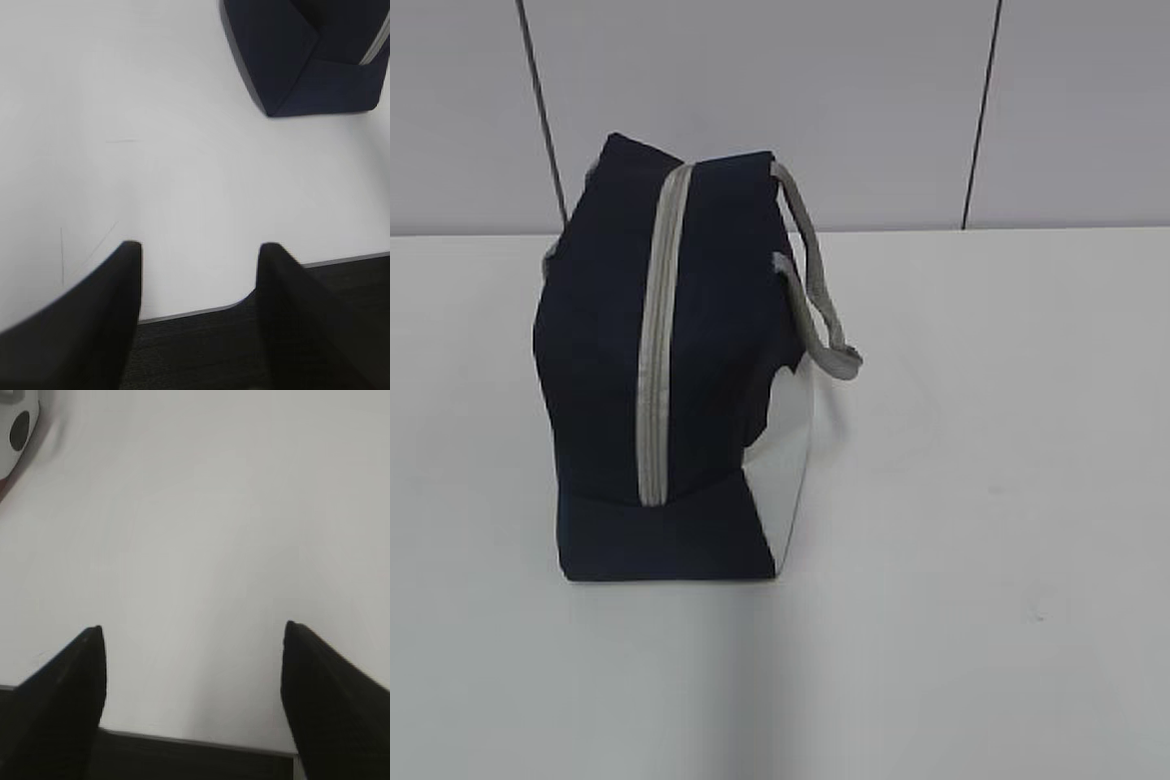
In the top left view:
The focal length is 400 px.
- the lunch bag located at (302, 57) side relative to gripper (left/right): Right
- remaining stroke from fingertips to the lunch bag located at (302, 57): 30.0 centimetres
